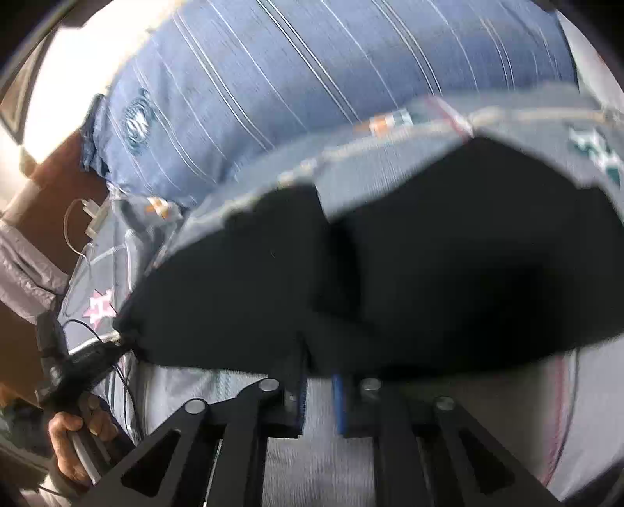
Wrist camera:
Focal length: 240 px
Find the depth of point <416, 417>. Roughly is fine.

Around 6 cm

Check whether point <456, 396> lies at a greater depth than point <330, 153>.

Nope

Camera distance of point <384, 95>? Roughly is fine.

Around 29 cm

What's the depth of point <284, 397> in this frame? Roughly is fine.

Around 8 cm

